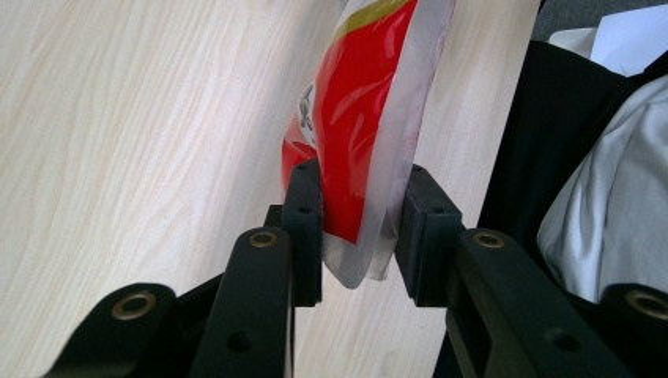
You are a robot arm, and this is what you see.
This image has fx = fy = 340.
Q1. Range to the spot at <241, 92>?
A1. 307 millimetres

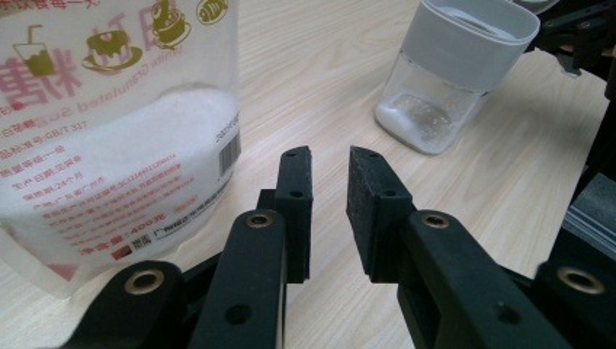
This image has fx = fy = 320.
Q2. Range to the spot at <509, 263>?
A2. 211 millimetres

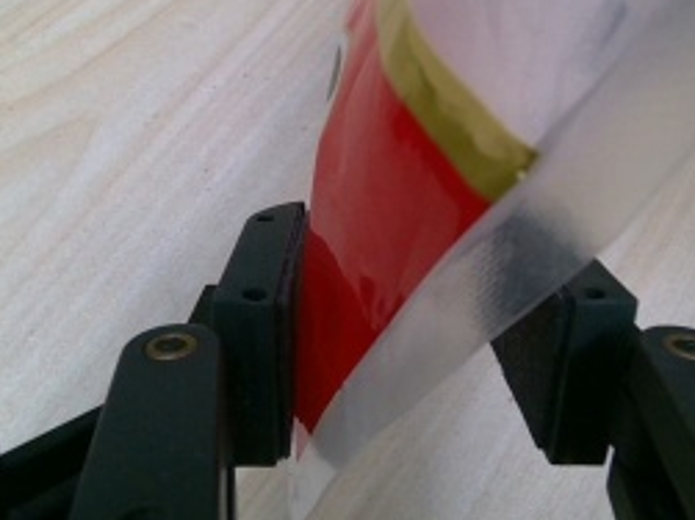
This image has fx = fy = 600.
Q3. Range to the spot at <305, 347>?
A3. 89 millimetres

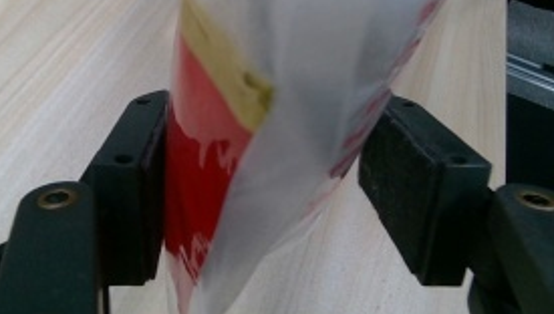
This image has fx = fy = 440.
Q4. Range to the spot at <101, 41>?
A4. 211 millimetres

